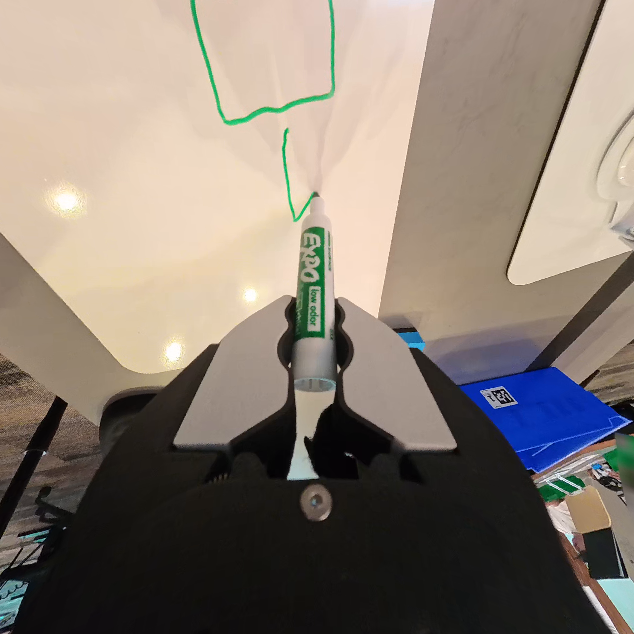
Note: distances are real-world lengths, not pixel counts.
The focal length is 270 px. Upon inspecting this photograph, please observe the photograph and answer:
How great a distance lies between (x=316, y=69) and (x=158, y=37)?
0.067 meters

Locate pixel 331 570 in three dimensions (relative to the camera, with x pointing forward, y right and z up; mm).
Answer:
(42, 2, -40)

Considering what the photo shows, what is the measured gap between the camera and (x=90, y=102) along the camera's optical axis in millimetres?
117

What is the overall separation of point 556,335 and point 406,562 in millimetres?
446

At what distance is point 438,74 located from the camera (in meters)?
0.139

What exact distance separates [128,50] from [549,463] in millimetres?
693

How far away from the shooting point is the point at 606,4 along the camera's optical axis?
0.132 metres

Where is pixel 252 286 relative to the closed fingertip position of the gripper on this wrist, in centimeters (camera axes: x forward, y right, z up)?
(5.6, -4.8, 1.5)

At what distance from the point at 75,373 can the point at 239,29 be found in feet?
0.847

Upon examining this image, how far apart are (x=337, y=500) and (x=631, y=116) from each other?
289 mm

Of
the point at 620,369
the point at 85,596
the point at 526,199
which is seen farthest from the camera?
the point at 620,369

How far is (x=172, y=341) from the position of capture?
0.717 feet

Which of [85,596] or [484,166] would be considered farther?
[484,166]

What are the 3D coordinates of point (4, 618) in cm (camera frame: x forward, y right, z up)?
(250.1, -293.8, -283.9)

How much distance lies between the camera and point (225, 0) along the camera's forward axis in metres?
0.106

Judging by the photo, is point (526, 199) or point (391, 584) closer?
point (391, 584)

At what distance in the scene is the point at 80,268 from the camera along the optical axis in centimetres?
16.3

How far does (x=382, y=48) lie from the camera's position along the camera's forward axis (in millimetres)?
127

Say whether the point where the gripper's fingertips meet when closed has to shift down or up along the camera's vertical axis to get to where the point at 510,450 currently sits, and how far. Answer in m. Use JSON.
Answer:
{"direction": "down", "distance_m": 0.040}

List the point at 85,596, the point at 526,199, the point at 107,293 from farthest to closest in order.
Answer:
the point at 526,199, the point at 107,293, the point at 85,596

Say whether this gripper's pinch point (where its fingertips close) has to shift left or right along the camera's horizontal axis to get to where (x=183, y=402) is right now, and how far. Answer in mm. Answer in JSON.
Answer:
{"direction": "left", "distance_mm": 36}

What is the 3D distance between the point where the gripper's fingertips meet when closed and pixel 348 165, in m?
0.085

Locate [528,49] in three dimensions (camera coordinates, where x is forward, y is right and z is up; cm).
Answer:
(14.0, 11.2, 14.1)

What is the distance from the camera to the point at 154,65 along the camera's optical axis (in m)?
0.114

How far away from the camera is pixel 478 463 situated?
6.0cm

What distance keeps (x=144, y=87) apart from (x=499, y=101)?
0.186 meters

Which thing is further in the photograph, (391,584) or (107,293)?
(107,293)
